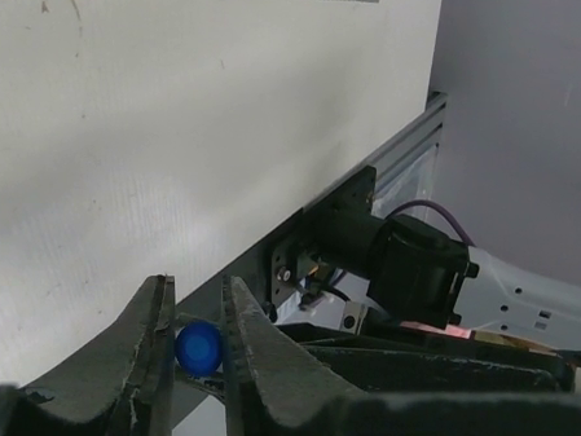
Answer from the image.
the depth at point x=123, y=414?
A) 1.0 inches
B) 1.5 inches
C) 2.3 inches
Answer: C) 2.3 inches
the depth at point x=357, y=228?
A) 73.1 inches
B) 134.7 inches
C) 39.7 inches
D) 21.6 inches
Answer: D) 21.6 inches
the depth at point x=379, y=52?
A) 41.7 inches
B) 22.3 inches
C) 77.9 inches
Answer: B) 22.3 inches
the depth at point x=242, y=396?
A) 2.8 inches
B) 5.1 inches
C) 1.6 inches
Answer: A) 2.8 inches
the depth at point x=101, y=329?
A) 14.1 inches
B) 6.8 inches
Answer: A) 14.1 inches
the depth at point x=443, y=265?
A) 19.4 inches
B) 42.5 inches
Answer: A) 19.4 inches
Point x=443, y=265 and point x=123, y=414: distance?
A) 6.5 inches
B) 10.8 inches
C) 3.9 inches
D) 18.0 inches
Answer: D) 18.0 inches
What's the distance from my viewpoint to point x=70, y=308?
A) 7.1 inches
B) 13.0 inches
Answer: B) 13.0 inches
